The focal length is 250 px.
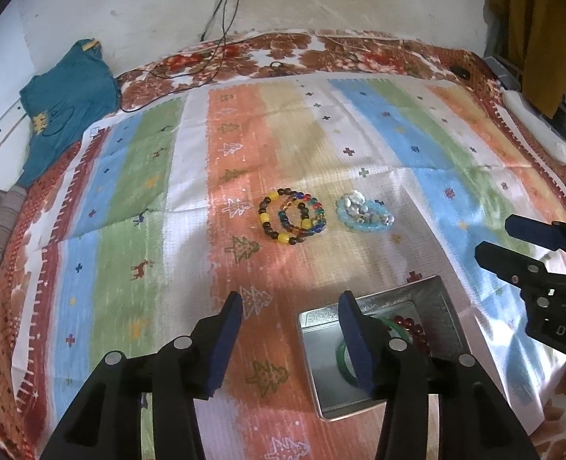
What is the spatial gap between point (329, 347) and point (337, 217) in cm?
16.5

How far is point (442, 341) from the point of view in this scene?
0.600 ft

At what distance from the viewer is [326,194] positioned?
0.334m

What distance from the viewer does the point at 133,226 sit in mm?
311

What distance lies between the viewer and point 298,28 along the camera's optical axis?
0.693 metres

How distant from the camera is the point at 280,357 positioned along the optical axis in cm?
21.7

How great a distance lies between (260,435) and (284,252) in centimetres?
20.6

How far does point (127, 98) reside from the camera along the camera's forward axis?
1.903 ft

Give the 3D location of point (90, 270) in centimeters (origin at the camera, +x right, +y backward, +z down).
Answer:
(-28.5, -27.5, 5.7)

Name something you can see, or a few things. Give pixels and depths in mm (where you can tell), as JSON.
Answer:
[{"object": "striped cloth", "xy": [190, 198], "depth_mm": 338}, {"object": "shallow rectangular silver metal tin", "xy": [325, 393], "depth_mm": 194}, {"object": "bangle", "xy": [341, 357]}, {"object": "red beads", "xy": [413, 328], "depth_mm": 222}, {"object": "teal garment", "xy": [67, 103]}]

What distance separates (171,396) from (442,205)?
390 millimetres

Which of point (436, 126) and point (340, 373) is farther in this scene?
point (436, 126)

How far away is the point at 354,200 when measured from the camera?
316 millimetres

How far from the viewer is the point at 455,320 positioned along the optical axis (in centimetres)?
16.8

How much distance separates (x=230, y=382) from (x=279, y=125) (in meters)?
0.418

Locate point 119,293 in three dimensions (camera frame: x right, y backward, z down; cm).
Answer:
(-21.2, -25.6, 8.0)

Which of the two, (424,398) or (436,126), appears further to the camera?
(436,126)

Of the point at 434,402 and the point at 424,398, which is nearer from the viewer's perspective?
the point at 424,398
